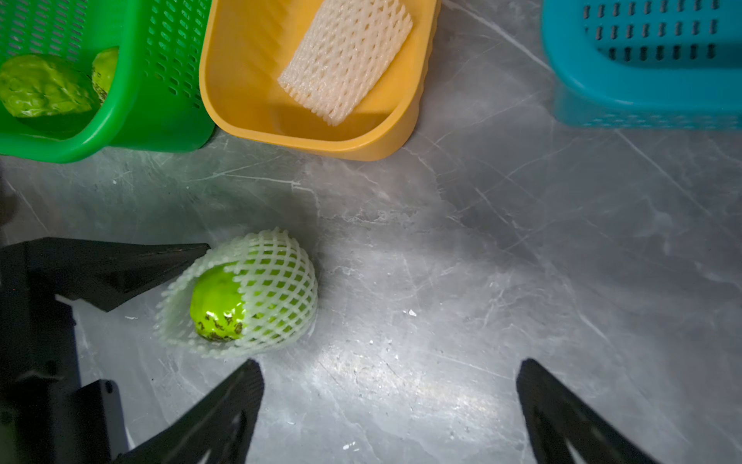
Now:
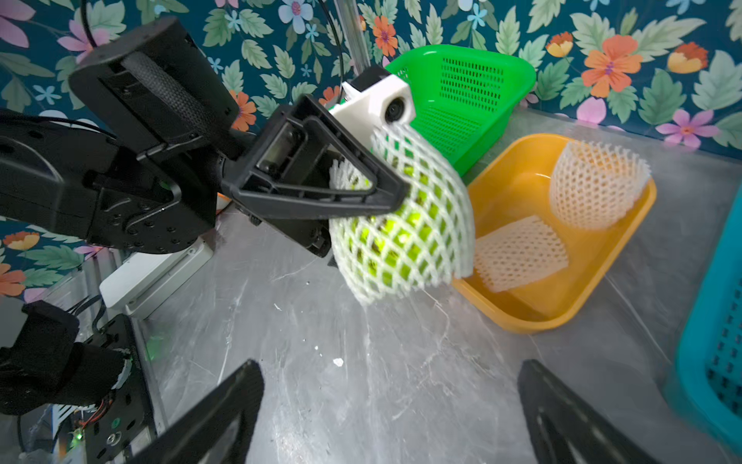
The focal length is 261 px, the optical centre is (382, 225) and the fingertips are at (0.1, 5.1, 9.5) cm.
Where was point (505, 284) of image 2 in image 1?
[346, 106]
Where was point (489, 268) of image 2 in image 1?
[317, 96]
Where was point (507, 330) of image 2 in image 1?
[379, 158]
